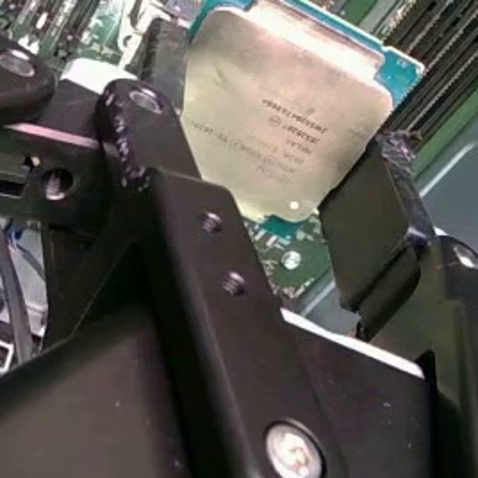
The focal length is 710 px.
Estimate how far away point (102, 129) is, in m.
0.109
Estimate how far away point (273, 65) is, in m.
0.144
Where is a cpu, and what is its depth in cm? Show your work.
Pixel: (286, 131)
Edges: (185, 57), (360, 154)
Size in the image = sqrt((360 - 185)^2 + (154 - 57)^2) = 200 px
Physical size ≈ 4.3 cm
Depth = focal length * physical size / size in the image = 710 * 4.3 / 200 = 15.3 cm
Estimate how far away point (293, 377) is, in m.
0.070
